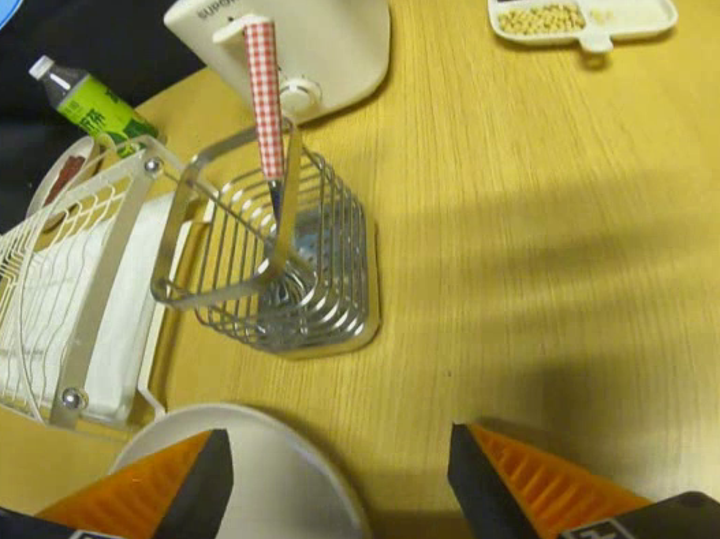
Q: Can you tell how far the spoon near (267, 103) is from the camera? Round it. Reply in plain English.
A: 19cm or so.
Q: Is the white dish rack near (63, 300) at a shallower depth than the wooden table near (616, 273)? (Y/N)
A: N.
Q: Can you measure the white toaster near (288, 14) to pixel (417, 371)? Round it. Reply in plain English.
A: approx 27cm
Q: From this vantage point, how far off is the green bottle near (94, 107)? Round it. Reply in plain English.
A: The camera is 40cm from the green bottle near (94, 107).
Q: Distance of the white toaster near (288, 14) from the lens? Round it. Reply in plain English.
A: That's 25cm.
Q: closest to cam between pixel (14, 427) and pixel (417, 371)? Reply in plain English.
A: Pixel (417, 371) sits closer.
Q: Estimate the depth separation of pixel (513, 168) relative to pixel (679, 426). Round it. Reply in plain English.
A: Roughly 11cm.
